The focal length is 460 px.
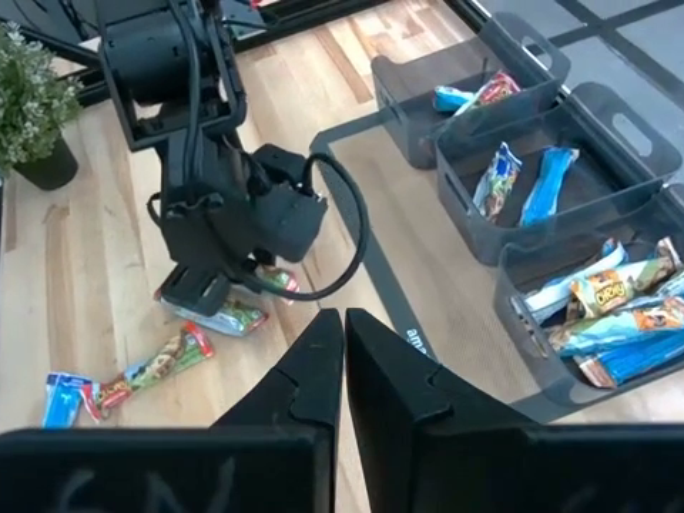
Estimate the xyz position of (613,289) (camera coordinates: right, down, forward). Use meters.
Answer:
(0.236, 0.029, 0.422)

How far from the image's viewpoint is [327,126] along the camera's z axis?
24.56 inches

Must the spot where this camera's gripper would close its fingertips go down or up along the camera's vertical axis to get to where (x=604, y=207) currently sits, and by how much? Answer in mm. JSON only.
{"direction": "up", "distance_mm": 63}

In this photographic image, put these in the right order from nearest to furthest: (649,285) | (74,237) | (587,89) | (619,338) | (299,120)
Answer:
(619,338), (649,285), (587,89), (74,237), (299,120)

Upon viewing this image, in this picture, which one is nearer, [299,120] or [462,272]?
[462,272]

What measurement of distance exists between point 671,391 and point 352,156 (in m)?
0.40

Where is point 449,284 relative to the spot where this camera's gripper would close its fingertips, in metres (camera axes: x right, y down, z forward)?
(0.108, 0.011, 0.379)

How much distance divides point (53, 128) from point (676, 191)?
64.2 centimetres

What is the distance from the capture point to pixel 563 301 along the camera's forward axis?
0.43 metres

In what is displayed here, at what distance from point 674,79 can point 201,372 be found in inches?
78.98

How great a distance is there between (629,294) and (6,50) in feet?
2.19

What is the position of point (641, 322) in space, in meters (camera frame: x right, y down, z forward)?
(0.247, 0.055, 0.401)

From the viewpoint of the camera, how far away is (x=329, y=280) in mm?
503

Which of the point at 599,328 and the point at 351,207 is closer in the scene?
the point at 599,328

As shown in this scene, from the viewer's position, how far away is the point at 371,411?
3.25 inches

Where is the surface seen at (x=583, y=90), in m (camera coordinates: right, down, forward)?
(0.256, -0.177, 0.511)

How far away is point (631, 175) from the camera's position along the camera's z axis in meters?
0.50

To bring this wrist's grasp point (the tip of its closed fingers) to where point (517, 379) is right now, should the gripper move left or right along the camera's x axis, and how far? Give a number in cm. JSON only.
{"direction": "right", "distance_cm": 15.6}

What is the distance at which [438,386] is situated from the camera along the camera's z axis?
0.07 metres

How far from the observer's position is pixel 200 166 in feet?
0.89

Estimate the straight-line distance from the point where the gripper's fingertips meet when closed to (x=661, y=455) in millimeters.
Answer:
76

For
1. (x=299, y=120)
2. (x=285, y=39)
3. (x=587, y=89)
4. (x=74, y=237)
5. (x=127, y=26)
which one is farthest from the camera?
(x=285, y=39)

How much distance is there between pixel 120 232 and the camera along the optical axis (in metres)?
0.56

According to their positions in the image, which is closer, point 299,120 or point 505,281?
point 505,281

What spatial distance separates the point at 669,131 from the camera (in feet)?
5.34

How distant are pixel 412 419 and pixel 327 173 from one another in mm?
535

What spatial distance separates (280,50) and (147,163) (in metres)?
0.28
